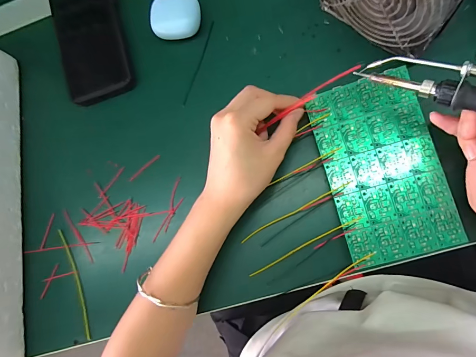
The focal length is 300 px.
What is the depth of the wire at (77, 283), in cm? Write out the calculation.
Opposite edges: (62, 230), (91, 340)
Physical size: about 12.8 cm
Apparent size = sqrt((91 - 62)^2 + (340 - 230)^2) = 114 px
Depth = focal length * physical size / apparent size = 300 * 12.8 / 114 = 33.7 cm
